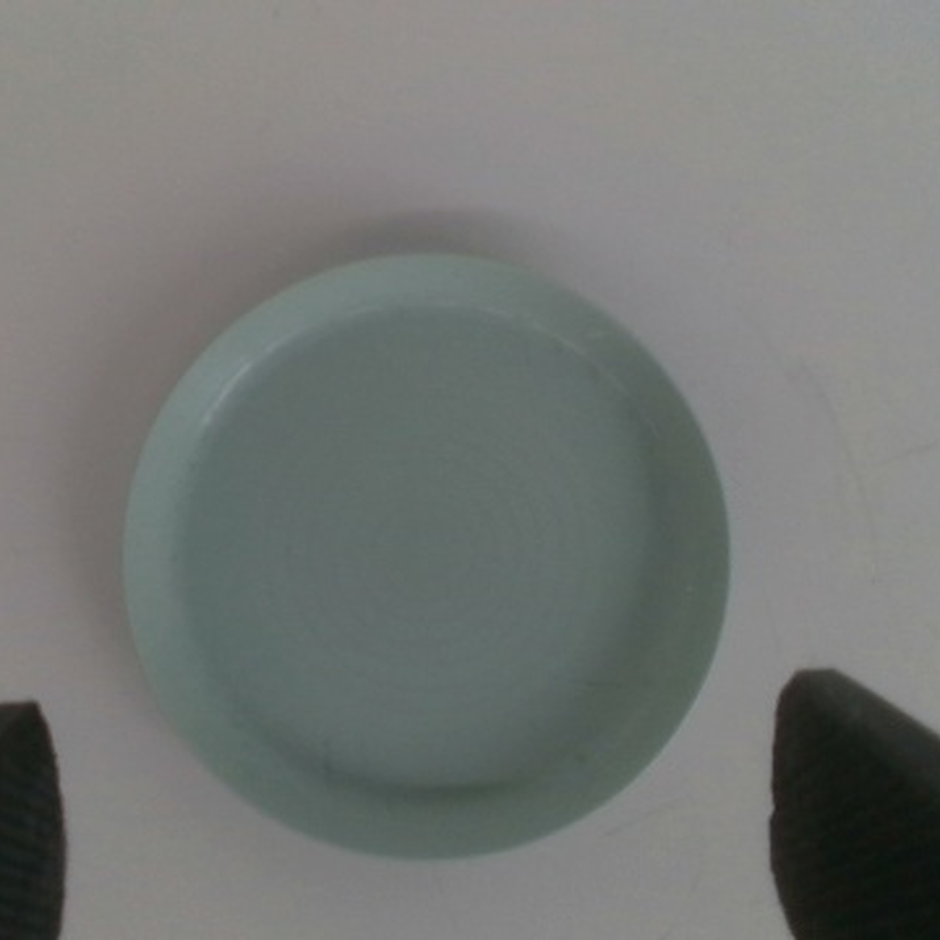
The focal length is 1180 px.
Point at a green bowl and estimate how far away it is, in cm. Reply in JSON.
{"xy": [426, 552], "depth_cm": 37.6}
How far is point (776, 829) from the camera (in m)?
0.118
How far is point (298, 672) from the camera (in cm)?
37.2
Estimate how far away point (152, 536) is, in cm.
37.7
